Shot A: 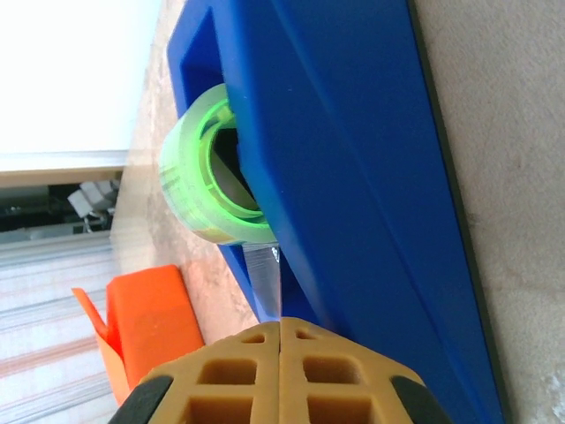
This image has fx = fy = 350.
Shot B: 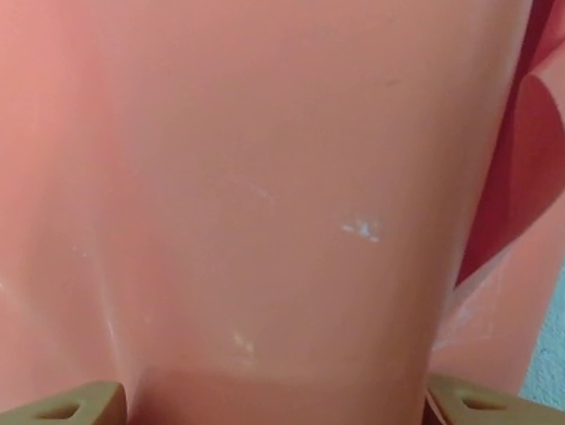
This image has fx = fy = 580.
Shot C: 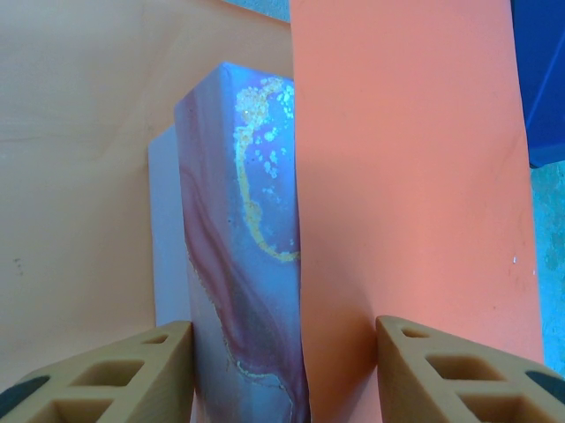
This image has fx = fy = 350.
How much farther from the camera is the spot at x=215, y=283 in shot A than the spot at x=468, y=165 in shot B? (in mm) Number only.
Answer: 225
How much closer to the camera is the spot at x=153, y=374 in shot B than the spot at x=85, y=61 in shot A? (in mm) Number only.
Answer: 370
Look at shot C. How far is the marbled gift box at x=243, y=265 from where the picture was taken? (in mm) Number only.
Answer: 71
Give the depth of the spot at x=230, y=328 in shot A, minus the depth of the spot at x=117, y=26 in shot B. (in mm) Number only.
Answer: 189
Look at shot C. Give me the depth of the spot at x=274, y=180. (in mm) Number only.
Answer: 76
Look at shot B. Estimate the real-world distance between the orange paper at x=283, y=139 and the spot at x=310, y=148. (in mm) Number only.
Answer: 4
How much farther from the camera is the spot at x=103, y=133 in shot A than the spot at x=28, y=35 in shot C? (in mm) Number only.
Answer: 497
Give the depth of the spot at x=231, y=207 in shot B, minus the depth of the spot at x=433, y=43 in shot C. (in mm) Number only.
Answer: -40
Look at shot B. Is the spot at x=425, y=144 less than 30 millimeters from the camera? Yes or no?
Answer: no
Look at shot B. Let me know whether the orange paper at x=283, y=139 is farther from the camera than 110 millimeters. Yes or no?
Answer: no
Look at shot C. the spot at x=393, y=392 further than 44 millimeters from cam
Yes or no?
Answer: yes
